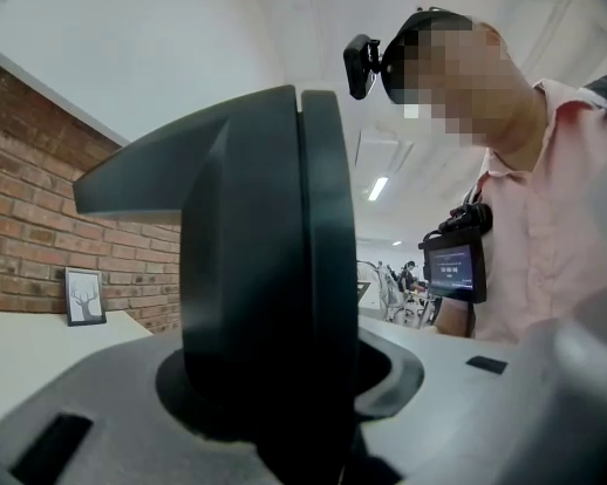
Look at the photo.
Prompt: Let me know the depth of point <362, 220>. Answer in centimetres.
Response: about 466.9 centimetres

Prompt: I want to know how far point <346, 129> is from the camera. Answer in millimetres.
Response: about 2246 millimetres

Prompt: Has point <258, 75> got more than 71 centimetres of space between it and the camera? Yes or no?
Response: yes

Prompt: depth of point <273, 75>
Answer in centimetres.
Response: about 126.2 centimetres

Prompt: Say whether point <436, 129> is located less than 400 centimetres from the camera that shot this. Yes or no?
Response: yes

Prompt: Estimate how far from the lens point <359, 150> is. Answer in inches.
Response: about 100.8 inches

